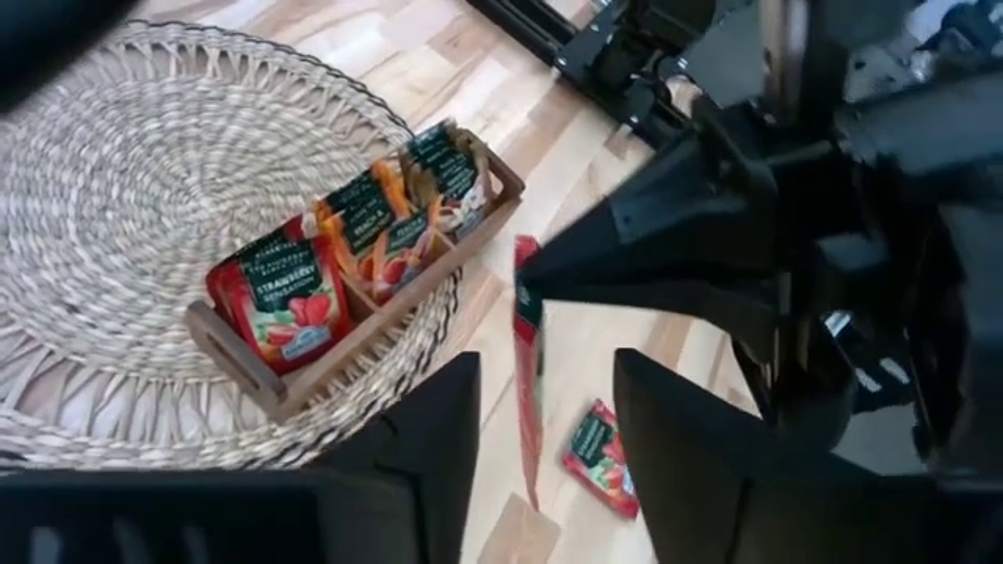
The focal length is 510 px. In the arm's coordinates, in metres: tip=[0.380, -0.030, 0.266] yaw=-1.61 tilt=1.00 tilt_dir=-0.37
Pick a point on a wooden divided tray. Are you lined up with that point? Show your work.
Wooden divided tray: at (279, 392)
Spot straight below the gripper: (329, 528)
Gap right in the picture ≈ -0.047 m
Gap up in the picture ≈ 0.059 m
Picture right, in the arm's axes = (cos(yaw), sin(yaw)) = (cos(-1.61), sin(-1.61)) = (-0.039, -0.999)
Picture up, in the arm's axes = (-sin(yaw), cos(yaw)) = (0.999, -0.039)
Move = gap right × picture right + gap up × picture up = -0.047 × (-0.039, -0.999) + 0.059 × (0.999, -0.039) = (0.061, 0.045) m
Goal = tip + move = (0.380, -0.030) + (0.061, 0.045) = (0.441, 0.015) m
Length of the move = √(0.061² + 0.045²) = 0.076 m
Lined up (within 0.02 m)? 0.076 ≥ 0.02, so no
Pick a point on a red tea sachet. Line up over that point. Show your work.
Red tea sachet: at (593, 459)
Spot straight below the gripper: (329, 528)
Gap right in the picture ≈ 0.190 m
Gap up in the picture ≈ 0.058 m
Picture right, in the arm's axes = (cos(yaw), sin(yaw)) = (cos(-1.61), sin(-1.61)) = (-0.039, -0.999)
Picture up, in the arm's axes = (-sin(yaw), cos(yaw)) = (0.999, -0.039)
Move = gap right × picture right + gap up × picture up = 0.190 × (-0.039, -0.999) + 0.058 × (0.999, -0.039) = (0.051, -0.192) m
Goal = tip + move = (0.380, -0.030) + (0.051, -0.192) = (0.431, -0.222) m
Length of the move = √(0.051² + (-0.192)²) = 0.199 m
Already lined up (within 0.02 m)? 0.199 ≥ 0.02, so no
